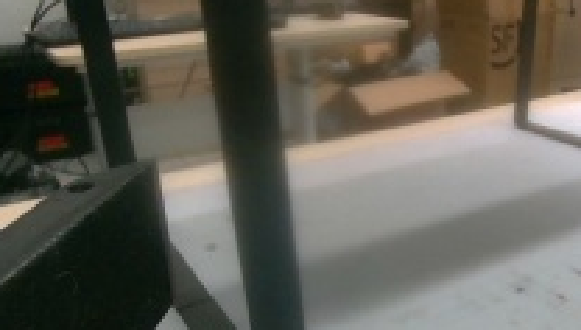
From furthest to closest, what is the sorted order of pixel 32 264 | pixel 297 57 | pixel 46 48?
pixel 297 57 → pixel 46 48 → pixel 32 264

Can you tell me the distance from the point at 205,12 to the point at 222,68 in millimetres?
12

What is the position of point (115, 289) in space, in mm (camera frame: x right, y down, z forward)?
(-21, 15, 79)

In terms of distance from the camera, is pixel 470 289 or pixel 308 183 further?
pixel 308 183

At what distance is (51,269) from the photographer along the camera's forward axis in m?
0.07

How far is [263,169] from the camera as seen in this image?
149mm

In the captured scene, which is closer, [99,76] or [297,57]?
[99,76]

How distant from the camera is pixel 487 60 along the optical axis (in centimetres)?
244.1

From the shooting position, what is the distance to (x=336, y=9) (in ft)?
5.32

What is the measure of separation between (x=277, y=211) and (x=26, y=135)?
8.612 ft

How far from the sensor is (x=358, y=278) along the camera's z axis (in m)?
0.27

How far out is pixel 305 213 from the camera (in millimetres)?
340

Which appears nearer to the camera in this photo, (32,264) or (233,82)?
(32,264)

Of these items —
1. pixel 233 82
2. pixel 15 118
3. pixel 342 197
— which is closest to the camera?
pixel 233 82

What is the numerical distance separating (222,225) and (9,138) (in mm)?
2466

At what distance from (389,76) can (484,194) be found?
2.19 meters

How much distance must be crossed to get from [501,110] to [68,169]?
2360 millimetres

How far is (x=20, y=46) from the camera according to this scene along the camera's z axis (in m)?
2.68

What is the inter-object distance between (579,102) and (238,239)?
0.46 m

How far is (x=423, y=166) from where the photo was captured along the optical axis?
1.294 ft

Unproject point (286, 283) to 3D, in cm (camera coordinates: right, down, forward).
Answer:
(0.0, 3.1, 16.1)

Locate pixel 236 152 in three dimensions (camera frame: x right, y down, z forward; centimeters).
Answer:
(-1.2, -0.3, 14.7)

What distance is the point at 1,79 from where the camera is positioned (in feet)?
8.19
